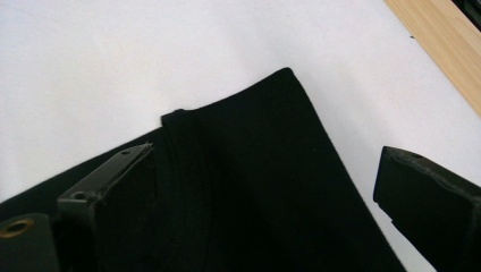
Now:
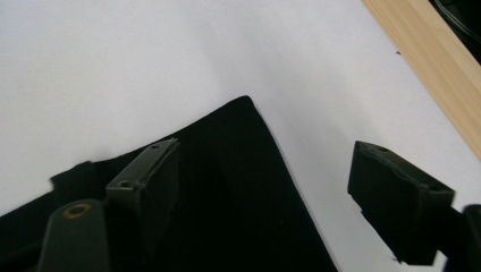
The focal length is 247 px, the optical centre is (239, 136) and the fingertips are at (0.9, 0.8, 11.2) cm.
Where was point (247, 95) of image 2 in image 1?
[288, 67]
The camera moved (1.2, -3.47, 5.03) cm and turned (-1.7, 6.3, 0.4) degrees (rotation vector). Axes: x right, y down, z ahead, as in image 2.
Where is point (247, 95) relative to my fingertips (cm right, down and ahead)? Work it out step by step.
In image 1: (288, 67)
Lens distortion: small
Corrected for the turn = (288, 67) rotated by (1.7, -6.3, -0.4) degrees = (260, 60)
Parallax in y = 60 - 95 = -35 px
Pixels from centre = 60 - 136 = -76 px
Depth = (focal length · move down - pixels from centre · move ahead) / parallax = (247 · (-3.47) - (-76) · 5.03) / (-35) = (-857.09 - (-382.28)) / (-35) = -474.81 / (-35) = 13.6 cm
Right of the camera = (x - centre x) · depth / focal length = (247 - 239) · 13.6 / 247 = 0.4 cm
Down from the camera = (y - centre y) · depth / focal length = (95 - 136) · 13.6 / 247 = -2.3 cm
Offset = (right, down, depth) - fingertips = (0.4, -2.3, 13.6) - (0.9, 0.8, 11.2) = (-0.5, -3.1, 2.4) cm
Between the fingers? no
